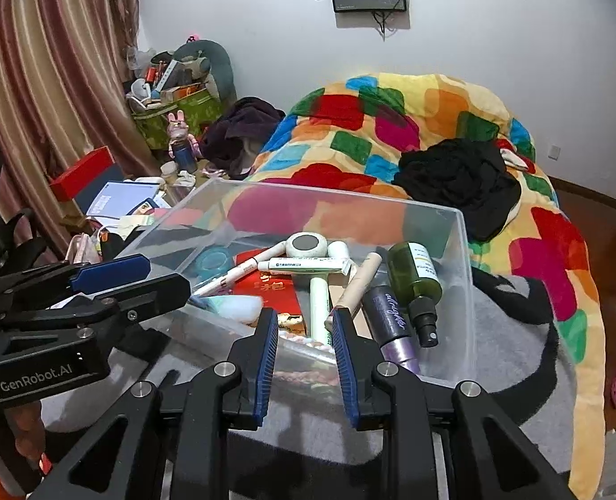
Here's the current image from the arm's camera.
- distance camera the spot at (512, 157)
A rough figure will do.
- 56 centimetres
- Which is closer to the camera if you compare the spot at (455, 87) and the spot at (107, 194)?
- The spot at (455, 87)
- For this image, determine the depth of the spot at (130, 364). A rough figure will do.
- 19 centimetres
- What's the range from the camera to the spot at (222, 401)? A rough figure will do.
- 7 centimetres
